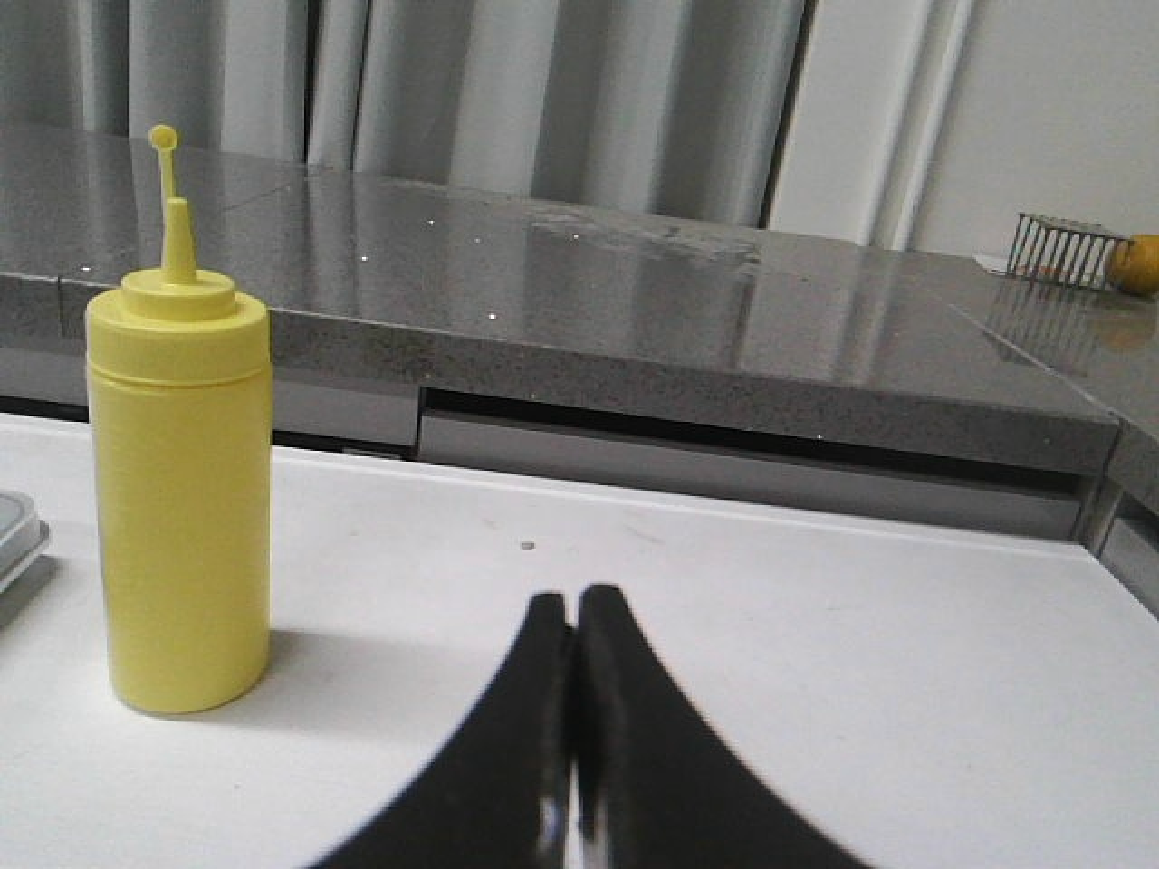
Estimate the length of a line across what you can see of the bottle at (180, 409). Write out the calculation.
Actual span ≈ 23.3 cm
Edge pixels: (170, 129), (191, 709)
Apparent span = √((191 − 170)² + (709 − 129)²) = 580 px
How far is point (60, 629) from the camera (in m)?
0.396
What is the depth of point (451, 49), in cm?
112.9
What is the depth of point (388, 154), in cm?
113.9
